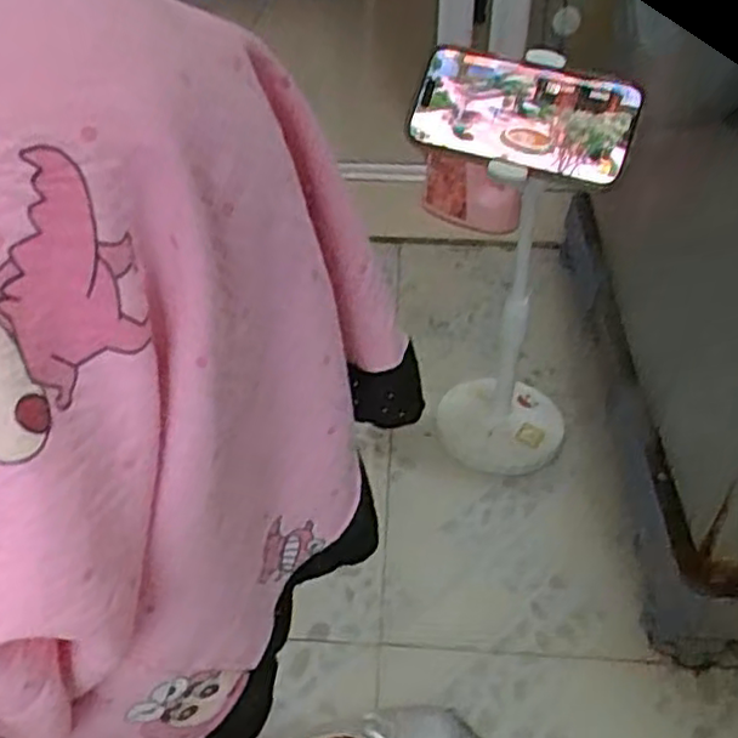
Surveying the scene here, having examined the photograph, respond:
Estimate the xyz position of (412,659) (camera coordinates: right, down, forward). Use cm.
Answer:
(3.2, 21.8, 59.0)

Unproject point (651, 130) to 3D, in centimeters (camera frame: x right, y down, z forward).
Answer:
(26.0, -21.9, 72.6)

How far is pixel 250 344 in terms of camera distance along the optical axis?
228mm

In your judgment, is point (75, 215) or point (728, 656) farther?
point (728, 656)

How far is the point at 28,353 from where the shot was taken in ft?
0.563

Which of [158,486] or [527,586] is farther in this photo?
[527,586]

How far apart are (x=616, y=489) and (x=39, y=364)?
0.596 meters

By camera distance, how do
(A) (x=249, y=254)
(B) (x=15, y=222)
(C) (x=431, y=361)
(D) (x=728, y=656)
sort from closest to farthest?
(B) (x=15, y=222) → (A) (x=249, y=254) → (D) (x=728, y=656) → (C) (x=431, y=361)

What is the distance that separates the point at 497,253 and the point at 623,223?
0.155m

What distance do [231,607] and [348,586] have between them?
0.361m

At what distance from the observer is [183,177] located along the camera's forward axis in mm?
181

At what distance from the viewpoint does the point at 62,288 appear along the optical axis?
0.579 feet

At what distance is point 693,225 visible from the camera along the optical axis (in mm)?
896

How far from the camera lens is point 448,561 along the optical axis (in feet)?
2.161

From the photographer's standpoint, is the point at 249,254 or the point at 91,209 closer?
the point at 91,209

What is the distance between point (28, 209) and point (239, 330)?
6.8 cm

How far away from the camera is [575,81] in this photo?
49.6 cm

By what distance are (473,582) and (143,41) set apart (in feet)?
1.752

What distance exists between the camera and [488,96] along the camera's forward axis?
1.670ft

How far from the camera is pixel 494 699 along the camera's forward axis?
1.855ft

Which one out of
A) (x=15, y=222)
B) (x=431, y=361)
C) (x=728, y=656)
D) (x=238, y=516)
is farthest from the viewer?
(x=431, y=361)

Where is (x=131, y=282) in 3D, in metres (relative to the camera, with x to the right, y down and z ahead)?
(-0.055, -0.020, 0.183)

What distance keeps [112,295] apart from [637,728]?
513 millimetres
